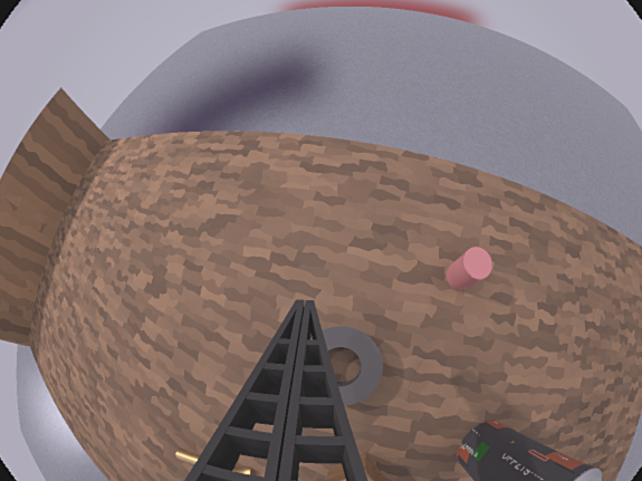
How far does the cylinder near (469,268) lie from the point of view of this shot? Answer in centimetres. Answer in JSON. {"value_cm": 15.6}
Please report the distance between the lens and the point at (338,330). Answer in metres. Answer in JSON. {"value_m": 0.178}
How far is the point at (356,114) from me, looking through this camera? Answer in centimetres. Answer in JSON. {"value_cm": 143.3}
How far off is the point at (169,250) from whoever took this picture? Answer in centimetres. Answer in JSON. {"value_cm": 25.6}
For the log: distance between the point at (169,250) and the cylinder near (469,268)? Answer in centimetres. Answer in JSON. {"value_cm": 31.3}
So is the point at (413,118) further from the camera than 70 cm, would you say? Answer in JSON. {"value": true}
